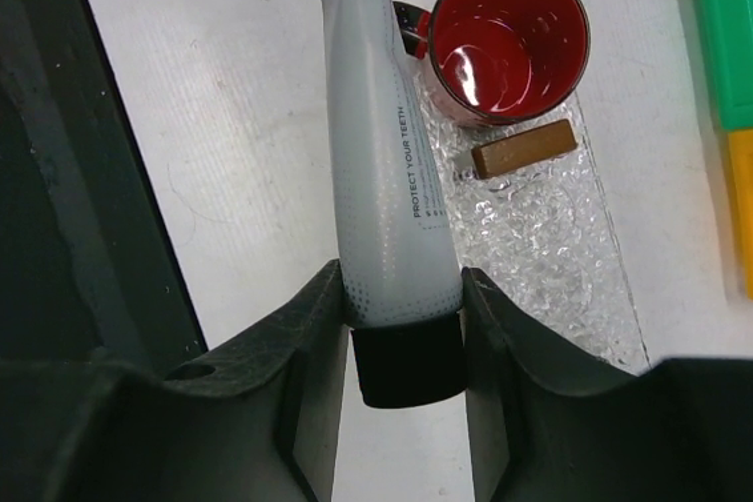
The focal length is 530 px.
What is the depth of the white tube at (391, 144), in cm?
12.6
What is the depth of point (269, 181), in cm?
36.7
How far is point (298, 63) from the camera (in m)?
0.364
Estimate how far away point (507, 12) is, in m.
0.338
